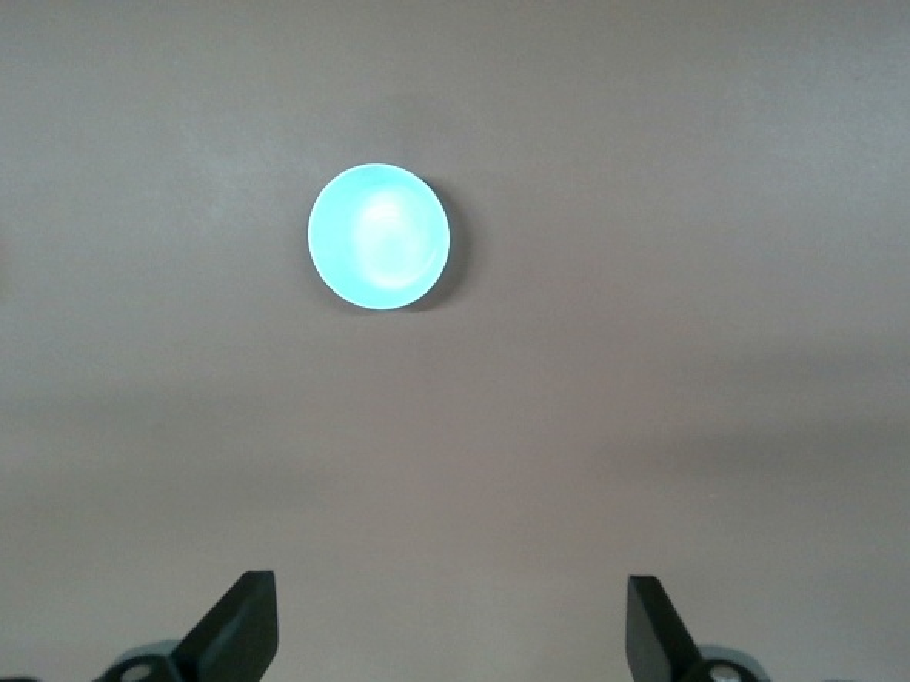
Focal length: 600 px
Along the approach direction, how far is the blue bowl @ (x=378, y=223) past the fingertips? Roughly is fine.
38 centimetres

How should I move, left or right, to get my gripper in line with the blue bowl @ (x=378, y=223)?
Left

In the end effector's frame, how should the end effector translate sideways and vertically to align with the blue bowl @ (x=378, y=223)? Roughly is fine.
9 centimetres left / 15 centimetres up

